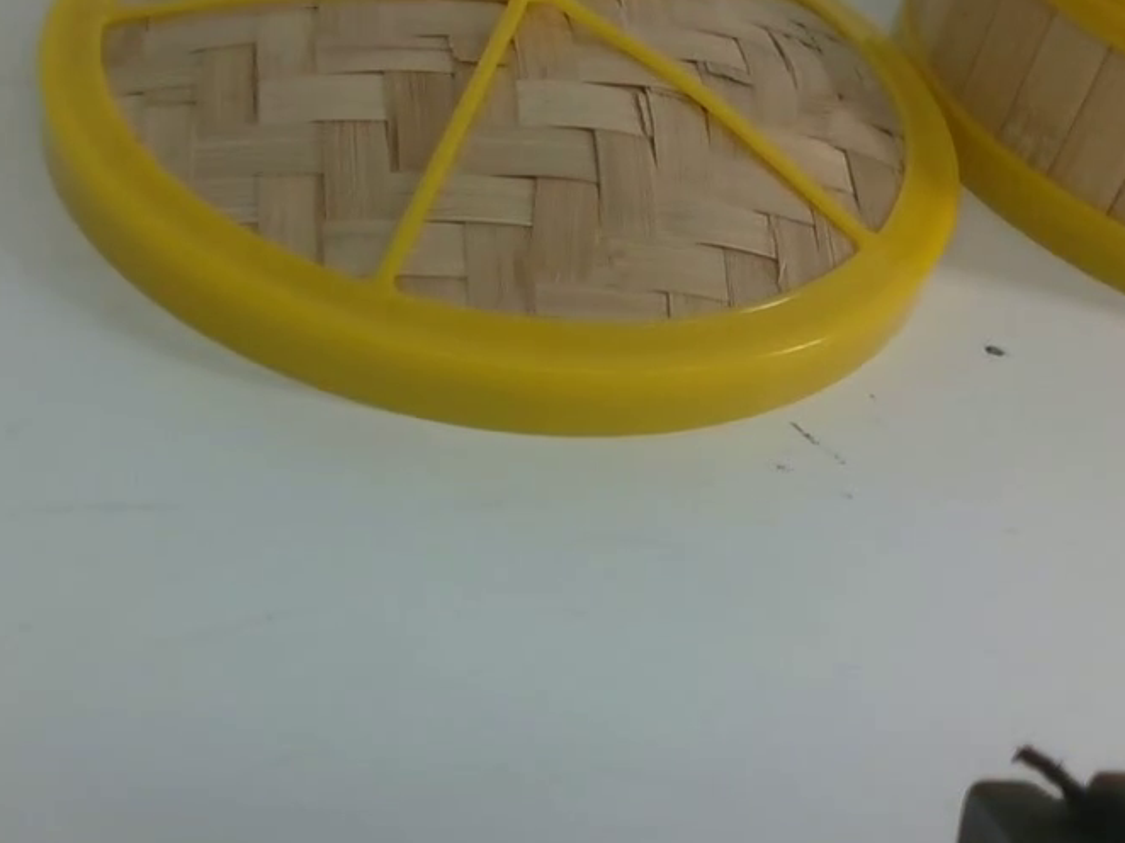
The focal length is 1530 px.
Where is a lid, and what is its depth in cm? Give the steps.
Location: (525, 143)
Opposite edges: (47, 80), (949, 226)
Size in pixels = √((949 - 47)² + (226 - 80)²) = 914 px
True size ≈ 20.7 cm
Depth = focal length · true size / size in pixels = 1530 · 20.7 / 914 = 34.7 cm
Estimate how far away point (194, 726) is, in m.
0.25
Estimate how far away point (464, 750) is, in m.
0.25
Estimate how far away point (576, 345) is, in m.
0.30
